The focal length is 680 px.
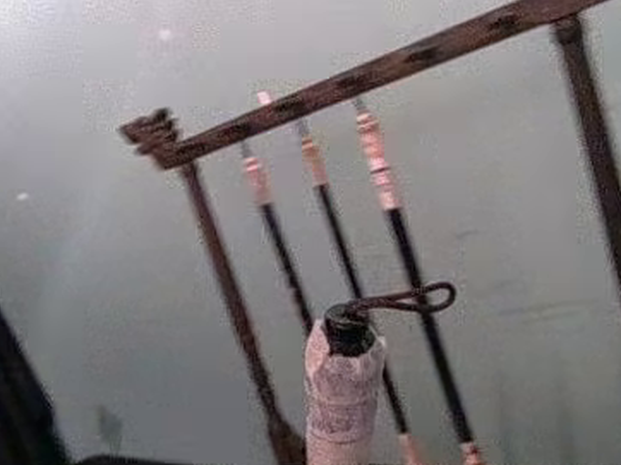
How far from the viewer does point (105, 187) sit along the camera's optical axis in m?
0.72

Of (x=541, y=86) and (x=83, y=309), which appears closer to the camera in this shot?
(x=541, y=86)

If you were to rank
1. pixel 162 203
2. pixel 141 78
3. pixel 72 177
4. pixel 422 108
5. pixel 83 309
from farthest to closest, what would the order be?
1. pixel 83 309
2. pixel 72 177
3. pixel 162 203
4. pixel 141 78
5. pixel 422 108

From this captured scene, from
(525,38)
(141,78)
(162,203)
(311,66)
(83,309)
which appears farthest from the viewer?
(83,309)

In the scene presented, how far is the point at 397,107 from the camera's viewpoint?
0.47 meters

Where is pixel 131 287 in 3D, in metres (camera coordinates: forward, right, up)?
(0.756, -0.202, -0.062)

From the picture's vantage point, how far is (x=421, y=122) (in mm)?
467

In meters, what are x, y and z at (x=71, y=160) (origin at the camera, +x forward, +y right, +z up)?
(0.743, -0.263, 0.079)

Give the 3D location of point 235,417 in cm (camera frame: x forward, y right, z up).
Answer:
(71.8, -8.1, -20.0)

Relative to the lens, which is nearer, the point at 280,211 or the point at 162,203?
the point at 280,211

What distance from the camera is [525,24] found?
293 mm

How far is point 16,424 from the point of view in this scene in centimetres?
96.8

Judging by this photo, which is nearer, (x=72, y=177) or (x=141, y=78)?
(x=141, y=78)

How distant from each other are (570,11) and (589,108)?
0.04m

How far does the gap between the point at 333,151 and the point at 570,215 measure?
0.592 feet

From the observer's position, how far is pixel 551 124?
41.3 centimetres

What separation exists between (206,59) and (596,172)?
0.36 meters

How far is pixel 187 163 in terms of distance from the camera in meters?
0.44

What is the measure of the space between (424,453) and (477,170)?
0.26 metres

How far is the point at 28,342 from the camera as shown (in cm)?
96.9

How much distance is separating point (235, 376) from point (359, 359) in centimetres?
60.7

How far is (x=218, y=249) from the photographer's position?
44.8cm

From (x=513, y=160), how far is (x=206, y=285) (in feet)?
1.14
